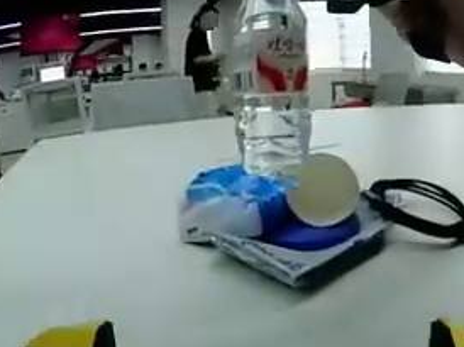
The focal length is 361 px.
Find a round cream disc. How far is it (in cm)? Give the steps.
Location: (325, 186)
Opposite edges: (299, 215), (348, 166)
Size in the image = √((348 - 299)² + (215 - 166)²) = 69 px
True size ≈ 6.8 cm
Distance from the camera = focal length · true size / size in the image = 361 · 6.8 / 69 = 35.6 cm
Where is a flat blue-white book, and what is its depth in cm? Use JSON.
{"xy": [297, 254], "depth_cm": 29.6}
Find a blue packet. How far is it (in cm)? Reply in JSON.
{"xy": [237, 203], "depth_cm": 32.0}
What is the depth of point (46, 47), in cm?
268.3
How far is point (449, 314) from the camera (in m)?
0.226
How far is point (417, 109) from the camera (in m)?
1.468
